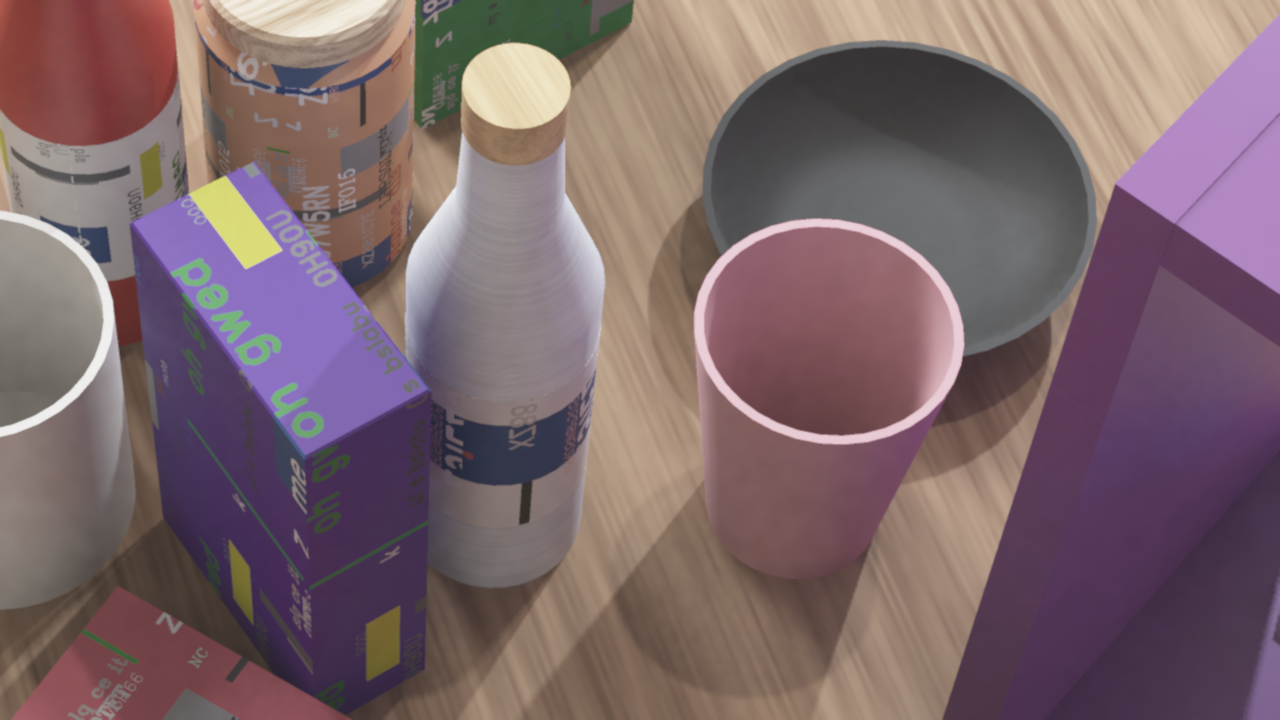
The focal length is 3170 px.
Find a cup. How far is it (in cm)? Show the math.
Position in the image: (819, 369)
Endpoints: (699, 406), (949, 389)
Span in pixels = √((949 - 699)² + (406 - 389)²) = 251 px
Actual span ≈ 7.9 cm
Distance from the camera = focal length · actual span / span in pixels = 3170 · 7.9 / 251 = 99.8 cm
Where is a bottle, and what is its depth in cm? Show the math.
Position in the image: (506, 330)
Endpoints: (406, 313), (600, 318)
Span in pixels = √((600 - 406)² + (318 - 313)²) = 194 px
Actual span ≈ 5.8 cm
Distance from the camera = focal length · actual span / span in pixels = 3170 · 5.8 / 194 = 94.8 cm
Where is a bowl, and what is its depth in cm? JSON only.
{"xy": [914, 173], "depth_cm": 115.8}
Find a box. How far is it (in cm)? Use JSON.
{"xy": [286, 440], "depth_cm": 88.8}
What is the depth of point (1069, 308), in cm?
113.5
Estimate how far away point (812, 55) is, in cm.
115.0
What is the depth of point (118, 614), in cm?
100.9
